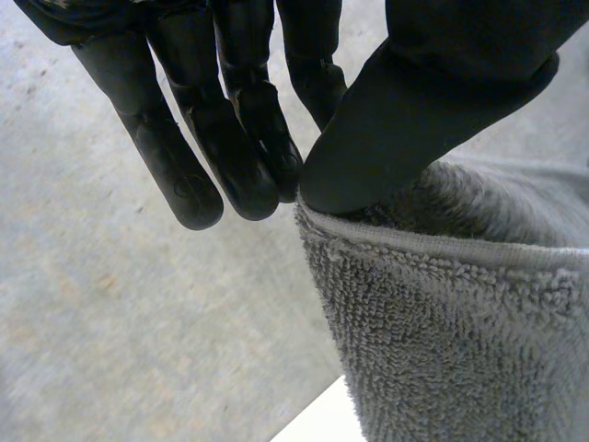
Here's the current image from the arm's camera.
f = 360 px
* **far object the surface at (236, 220) vs the surface at (552, 141):** the surface at (552, 141)
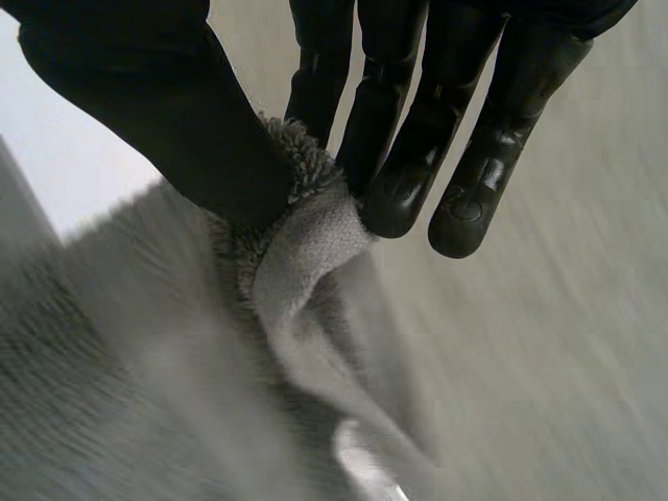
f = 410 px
* **far object the surface at (451, 456) vs the surface at (642, 169):** the surface at (451, 456)
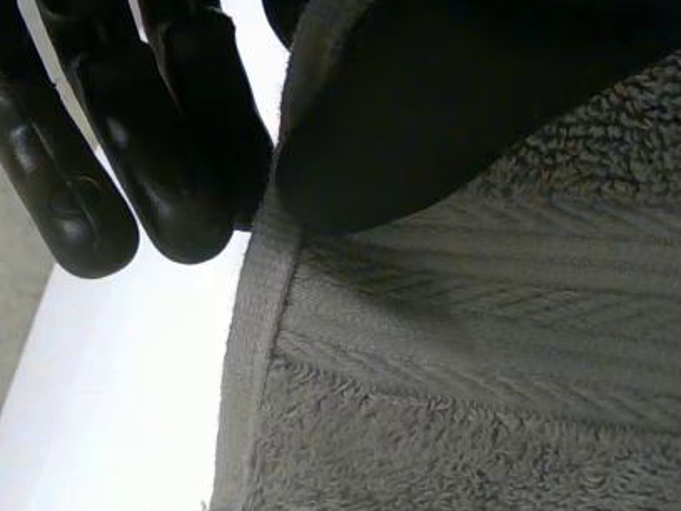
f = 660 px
* **far object the surface at (132, 419) vs the surface at (100, 354):** the surface at (100, 354)
